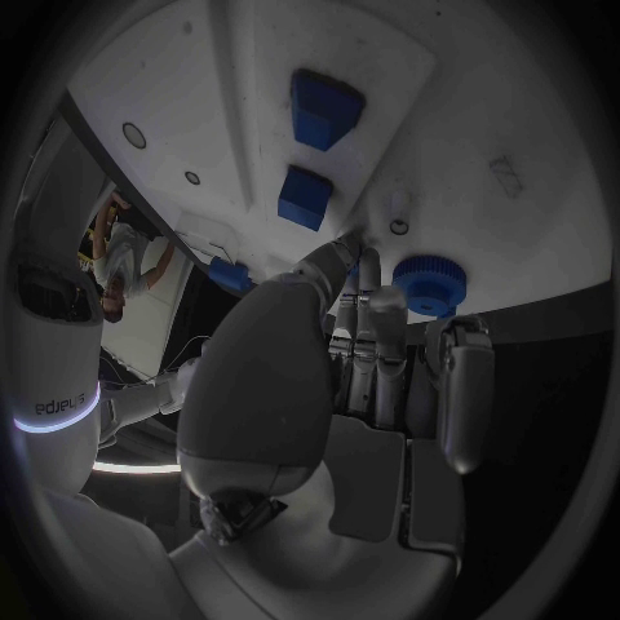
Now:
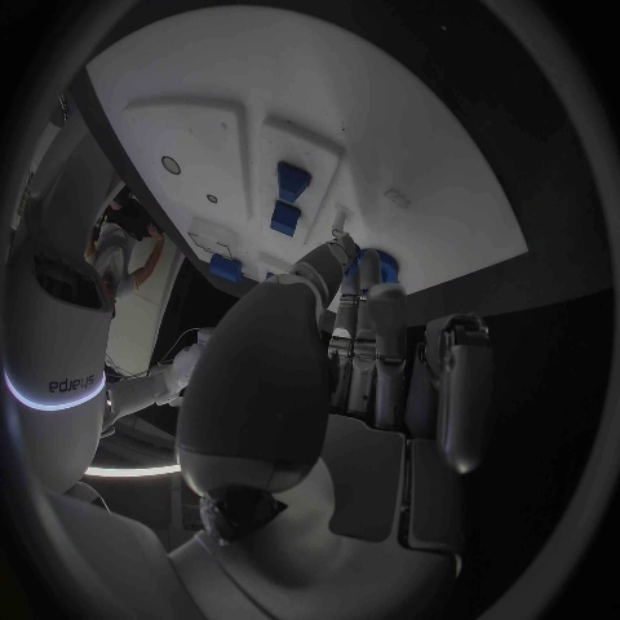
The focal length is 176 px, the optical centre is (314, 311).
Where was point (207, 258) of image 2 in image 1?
[207, 261]
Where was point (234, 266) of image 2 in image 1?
[237, 271]
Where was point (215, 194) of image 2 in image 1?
[194, 170]
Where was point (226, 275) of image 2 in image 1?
[227, 282]
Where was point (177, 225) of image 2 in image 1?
[168, 223]
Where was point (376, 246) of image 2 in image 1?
[445, 252]
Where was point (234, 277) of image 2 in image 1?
[238, 283]
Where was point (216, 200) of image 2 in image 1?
[198, 180]
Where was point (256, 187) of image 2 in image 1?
[254, 149]
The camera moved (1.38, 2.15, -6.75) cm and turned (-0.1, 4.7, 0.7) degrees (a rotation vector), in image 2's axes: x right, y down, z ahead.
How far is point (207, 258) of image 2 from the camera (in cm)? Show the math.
Same point in image 1: (207, 261)
Lens distortion: too large to triangulate
Estimated depth ≈ 35.4 cm
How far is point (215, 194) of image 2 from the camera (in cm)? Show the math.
Same point in image 1: (194, 170)
Lens distortion: too large to triangulate
Estimated depth ≈ 14.3 cm
